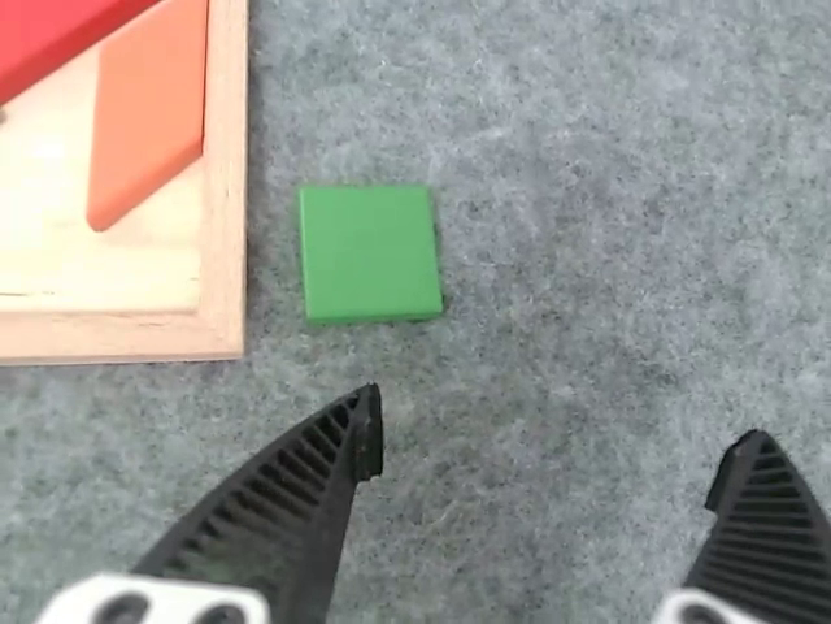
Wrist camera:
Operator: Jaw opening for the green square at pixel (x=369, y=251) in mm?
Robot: 36 mm
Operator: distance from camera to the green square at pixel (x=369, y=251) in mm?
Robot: 155 mm
